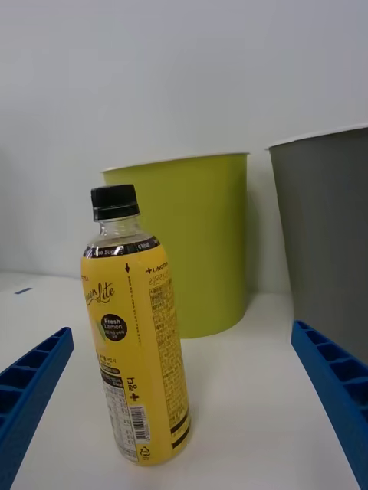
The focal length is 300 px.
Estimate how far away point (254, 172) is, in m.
0.459
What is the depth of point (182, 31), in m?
0.445
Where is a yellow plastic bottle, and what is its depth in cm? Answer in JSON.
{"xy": [136, 337], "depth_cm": 19.8}
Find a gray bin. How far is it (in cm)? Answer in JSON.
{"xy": [326, 236], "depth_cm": 27.6}
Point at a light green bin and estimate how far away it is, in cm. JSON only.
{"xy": [196, 236], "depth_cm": 36.0}
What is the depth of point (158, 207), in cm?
35.0
